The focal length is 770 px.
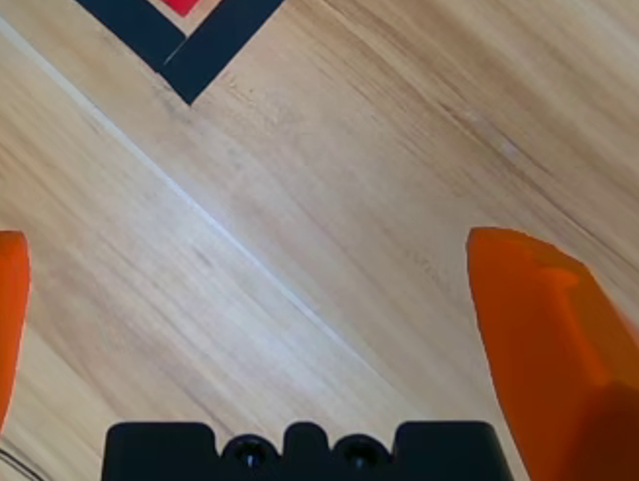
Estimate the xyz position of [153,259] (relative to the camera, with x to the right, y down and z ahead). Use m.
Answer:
(-0.071, 0.008, 0.320)

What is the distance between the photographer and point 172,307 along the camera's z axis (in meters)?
0.321

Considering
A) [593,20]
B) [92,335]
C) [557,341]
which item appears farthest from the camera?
[92,335]

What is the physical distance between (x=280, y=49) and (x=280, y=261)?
8.6 centimetres

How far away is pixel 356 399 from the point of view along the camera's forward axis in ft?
1.049

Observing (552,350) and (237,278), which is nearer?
(552,350)

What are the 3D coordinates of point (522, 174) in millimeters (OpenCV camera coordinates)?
(78, -26, 309)

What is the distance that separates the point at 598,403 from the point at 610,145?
21.9 cm

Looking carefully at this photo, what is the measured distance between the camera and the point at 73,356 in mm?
325

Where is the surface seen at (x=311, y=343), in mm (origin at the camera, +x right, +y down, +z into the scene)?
(-4, 42, 319)

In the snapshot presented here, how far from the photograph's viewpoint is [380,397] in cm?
31.9

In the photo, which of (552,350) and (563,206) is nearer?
(552,350)

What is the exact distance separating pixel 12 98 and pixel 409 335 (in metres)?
0.195

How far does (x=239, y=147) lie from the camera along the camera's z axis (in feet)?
1.030

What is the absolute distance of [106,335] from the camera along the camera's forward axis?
323 mm

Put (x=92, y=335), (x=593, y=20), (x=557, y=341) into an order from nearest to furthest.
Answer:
1. (x=557, y=341)
2. (x=593, y=20)
3. (x=92, y=335)

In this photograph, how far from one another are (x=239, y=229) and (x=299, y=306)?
0.131 ft

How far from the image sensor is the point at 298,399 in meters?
0.321

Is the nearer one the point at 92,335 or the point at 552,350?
the point at 552,350

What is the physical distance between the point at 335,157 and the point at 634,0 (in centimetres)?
12.6

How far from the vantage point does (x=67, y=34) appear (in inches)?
12.35

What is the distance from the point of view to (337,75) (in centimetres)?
31.0
